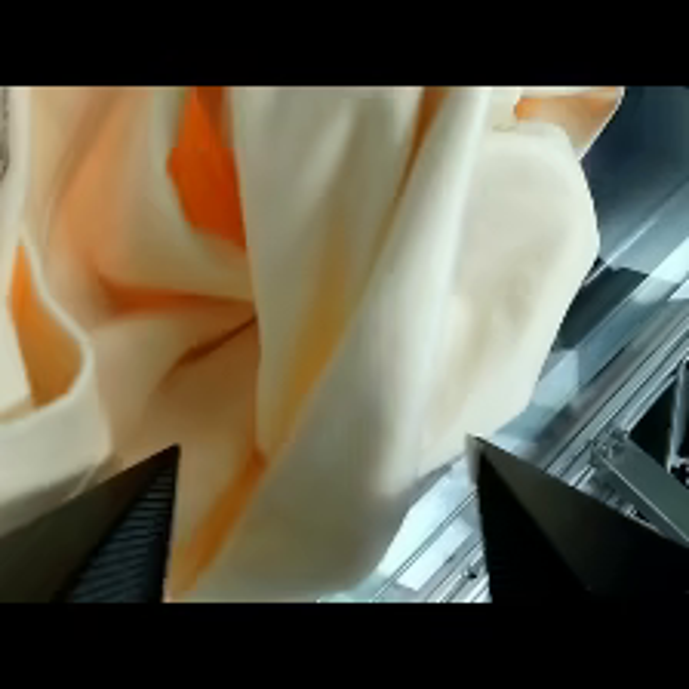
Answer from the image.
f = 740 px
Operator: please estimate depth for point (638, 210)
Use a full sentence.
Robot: The camera is separated from point (638, 210) by 47.2 cm.
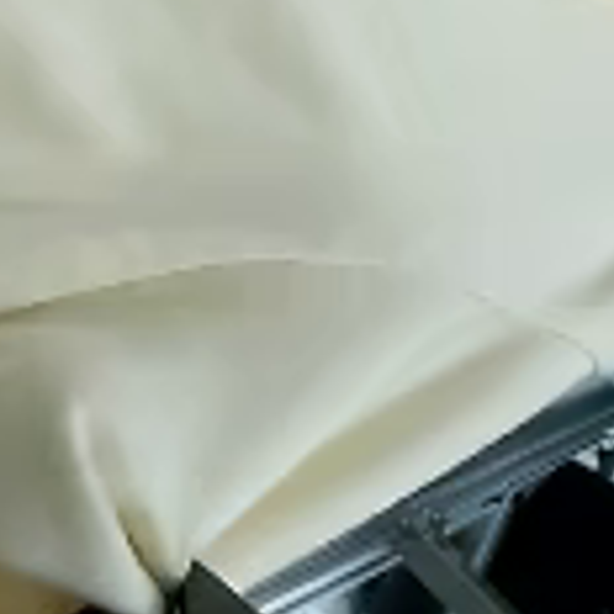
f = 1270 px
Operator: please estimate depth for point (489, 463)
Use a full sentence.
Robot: The camera is separated from point (489, 463) by 70.9 cm.
